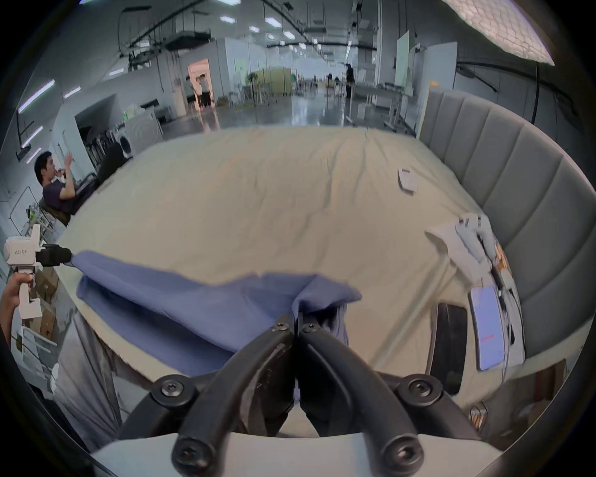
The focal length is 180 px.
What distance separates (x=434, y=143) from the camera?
60.5cm

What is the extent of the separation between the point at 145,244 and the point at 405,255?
0.57 meters

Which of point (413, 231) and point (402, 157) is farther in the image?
point (402, 157)

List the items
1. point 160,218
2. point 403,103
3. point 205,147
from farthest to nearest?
1. point 403,103
2. point 205,147
3. point 160,218

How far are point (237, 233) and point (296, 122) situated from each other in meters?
3.11

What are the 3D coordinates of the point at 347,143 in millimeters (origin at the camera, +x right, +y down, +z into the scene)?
(201, -383, 642)

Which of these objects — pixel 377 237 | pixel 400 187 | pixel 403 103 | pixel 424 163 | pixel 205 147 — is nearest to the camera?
pixel 377 237

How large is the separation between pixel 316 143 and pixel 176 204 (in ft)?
1.79

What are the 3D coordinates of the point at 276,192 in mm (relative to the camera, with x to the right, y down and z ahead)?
(-54, -112, 427)

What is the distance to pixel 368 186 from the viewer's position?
44.0cm

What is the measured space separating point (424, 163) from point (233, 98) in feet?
22.04

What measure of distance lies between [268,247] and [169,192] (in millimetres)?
424

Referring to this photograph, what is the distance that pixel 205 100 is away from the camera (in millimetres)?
4805

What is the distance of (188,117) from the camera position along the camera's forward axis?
4561mm

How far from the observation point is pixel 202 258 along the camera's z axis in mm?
306

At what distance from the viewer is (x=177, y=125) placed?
4093 millimetres

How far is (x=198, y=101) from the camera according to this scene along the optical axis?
4.79 meters

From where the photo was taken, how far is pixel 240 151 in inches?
24.48

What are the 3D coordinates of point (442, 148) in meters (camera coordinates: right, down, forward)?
(0.635, -0.397, 0.548)

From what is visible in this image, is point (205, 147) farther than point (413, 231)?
Yes

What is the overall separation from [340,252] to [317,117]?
3.54 meters

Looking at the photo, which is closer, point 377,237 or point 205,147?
point 377,237

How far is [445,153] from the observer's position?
535mm
